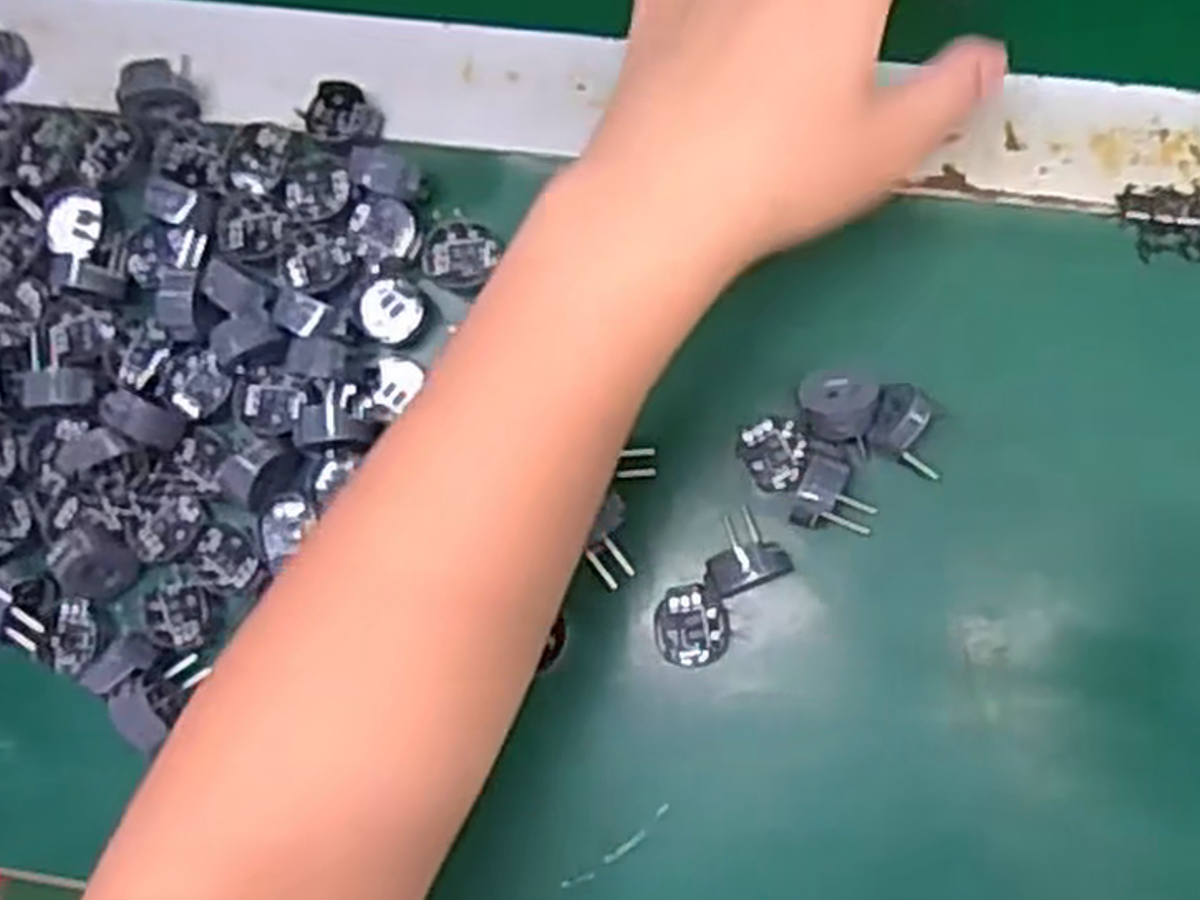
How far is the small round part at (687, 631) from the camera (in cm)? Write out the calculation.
Edges: (692, 582), (692, 669)
Physical span ≈ 3.1 cm
Span in pixels = 669 − 582 = 87 px
Focal length ≈ 1190 px
Depth = focal length × physical span / span in pixels = 1190 × 3.1 / 87 = 42.4 cm
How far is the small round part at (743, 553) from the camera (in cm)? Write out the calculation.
Edges: (734, 507), (793, 572)
Physical span ≈ 3.1 cm
Span in pixels = √((793 − 734)² + (572 − 507)²) = 88 px
Depth = focal length × physical span / span in pixels = 1190 × 3.1 / 88 = 41.9 cm
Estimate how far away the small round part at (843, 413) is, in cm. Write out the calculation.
Edges: (794, 401), (879, 401)
Physical span ≈ 3.0 cm
Span in pixels = 879 − 794 = 85 px
Depth = focal length × physical span / span in pixels = 1190 × 3.0 / 85 = 42.0 cm
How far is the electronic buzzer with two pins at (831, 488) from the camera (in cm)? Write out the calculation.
Edges: (824, 443), (824, 524)
Physical span ≈ 2.9 cm
Span in pixels = 524 − 443 = 81 px
Depth = focal length × physical span / span in pixels = 1190 × 2.9 / 81 = 42.6 cm
